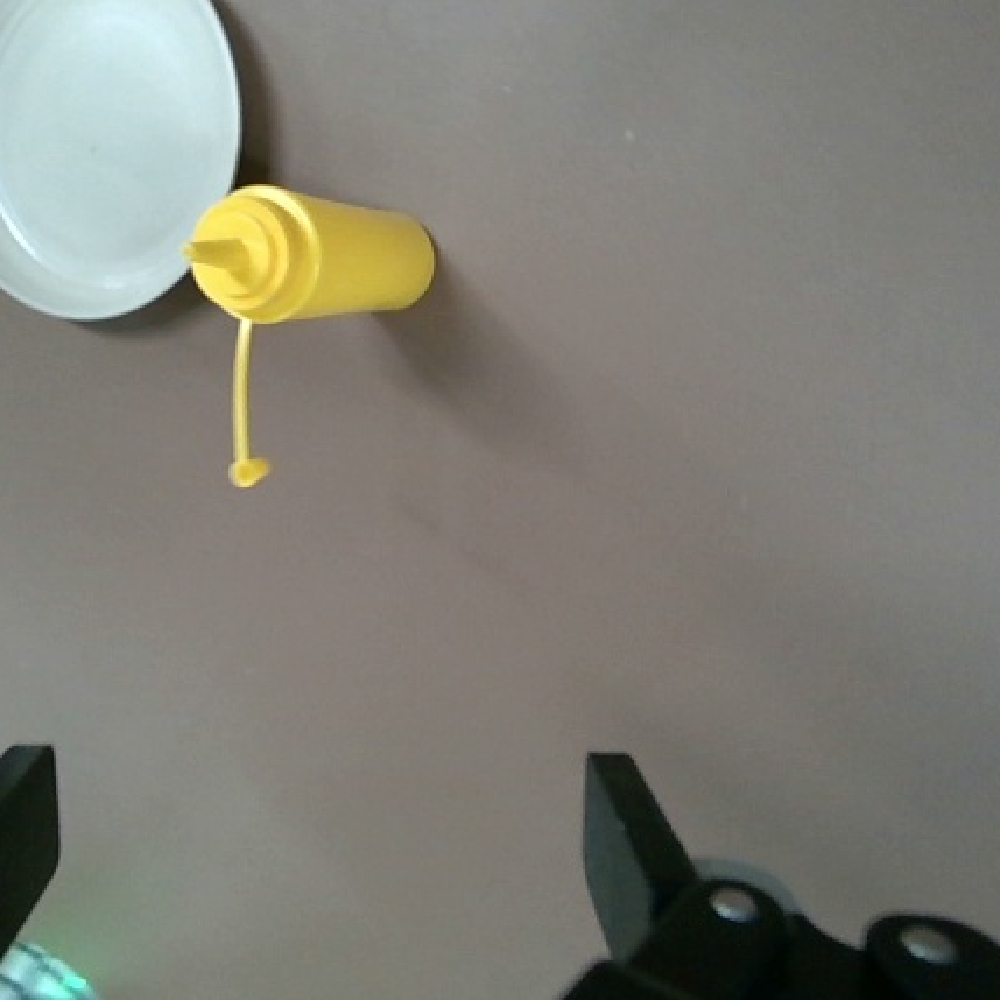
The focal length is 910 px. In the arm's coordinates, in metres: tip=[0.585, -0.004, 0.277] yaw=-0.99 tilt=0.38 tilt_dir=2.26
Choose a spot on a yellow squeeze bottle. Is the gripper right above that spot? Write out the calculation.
Yellow squeeze bottle: at (280, 255)
Going straight down, the gripper lands at: (581, 484)
Error right in the image ≈ -0.089 m
Error up in the image ≈ 0.101 m
Image right, in the arm's axes = (cos(yaw), sin(yaw)) = (cos(-0.99), sin(-0.99)) = (0.549, -0.836)
Image up, in the arm's axes = (-sin(yaw), cos(yaw)) = (0.836, 0.549)
Move = error right × image right + error up × image up = -0.089 × (0.549, -0.836) + 0.101 × (0.836, 0.549) = (0.036, 0.130) m
New position = tip + move = (0.585, -0.004) + (0.036, 0.130) = (0.621, 0.126) m
Length of the move = √(0.036² + 0.130²) = 0.135 m
Lined up (within 0.02 m)? 0.135 ≥ 0.02, so no
